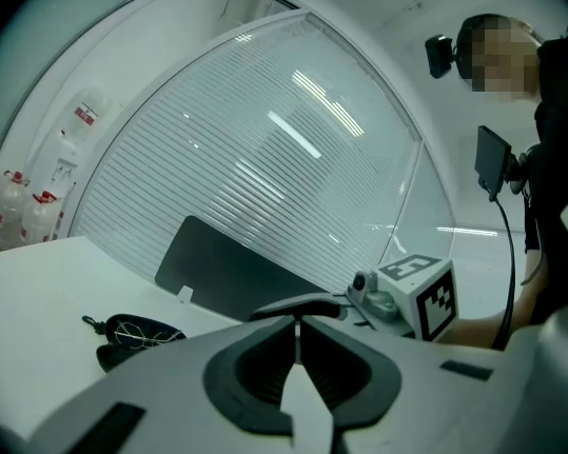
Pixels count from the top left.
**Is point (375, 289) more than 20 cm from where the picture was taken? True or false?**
False.

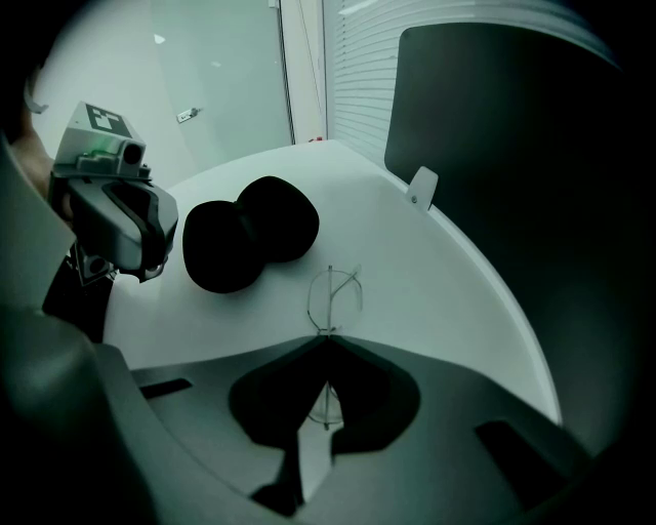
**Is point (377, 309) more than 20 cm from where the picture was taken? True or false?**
False.

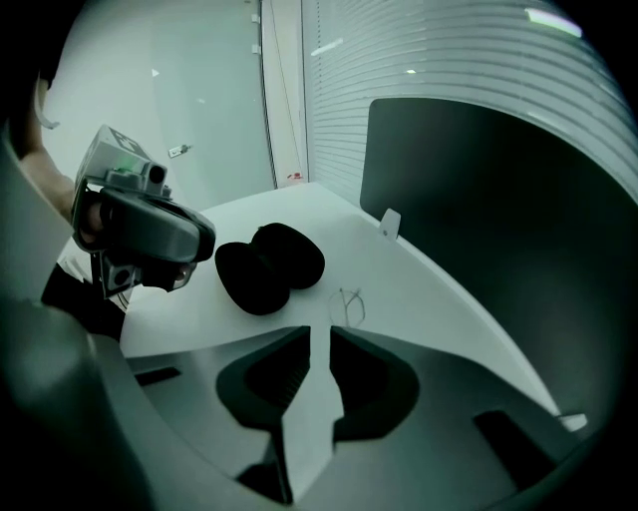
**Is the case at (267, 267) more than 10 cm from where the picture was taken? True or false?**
True.

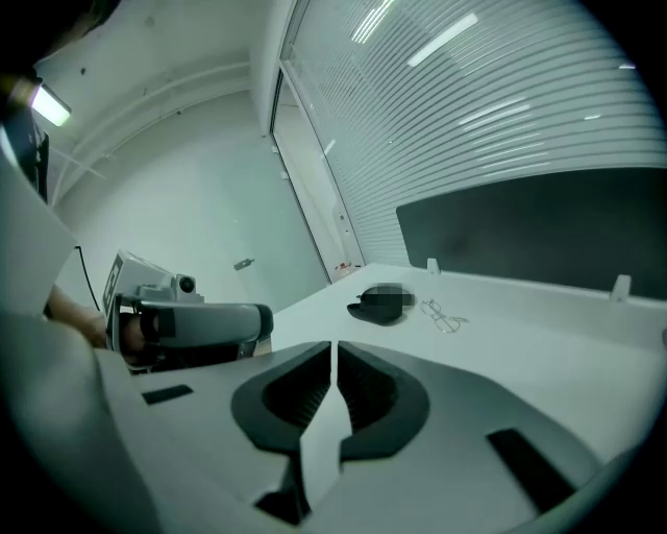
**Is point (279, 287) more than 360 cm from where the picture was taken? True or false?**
False.

